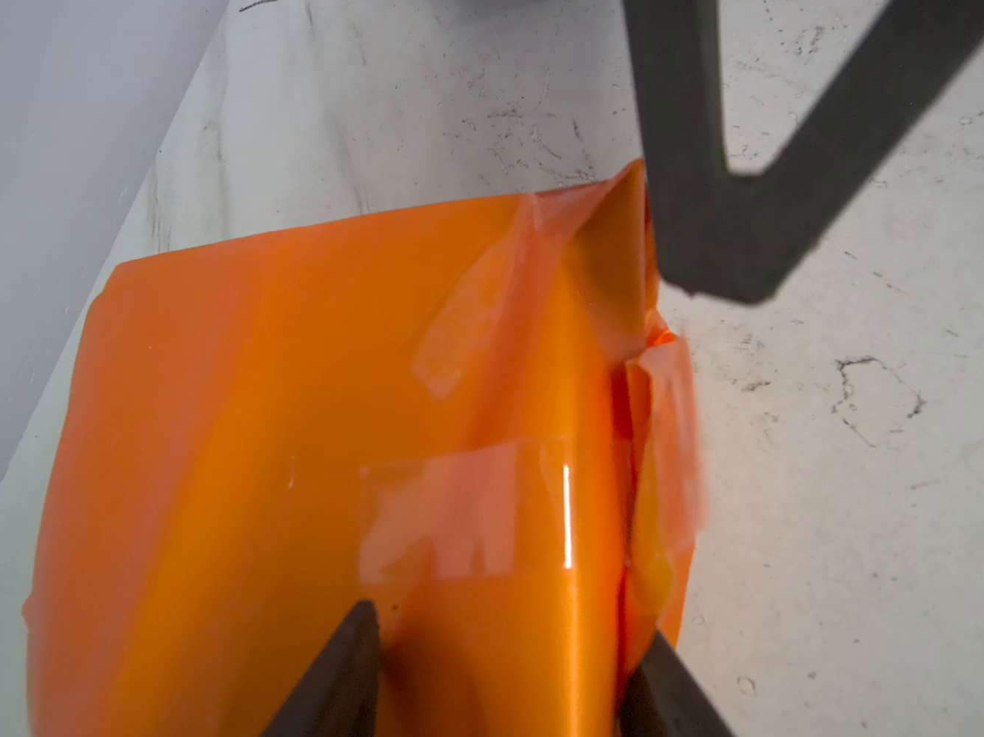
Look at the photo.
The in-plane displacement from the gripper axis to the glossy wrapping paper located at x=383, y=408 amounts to 2.7 cm to the left and 2.6 cm up.
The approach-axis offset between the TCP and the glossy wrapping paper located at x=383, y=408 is 3.3 cm.
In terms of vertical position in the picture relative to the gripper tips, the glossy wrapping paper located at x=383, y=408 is further up.
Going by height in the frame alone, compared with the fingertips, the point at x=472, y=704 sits lower.
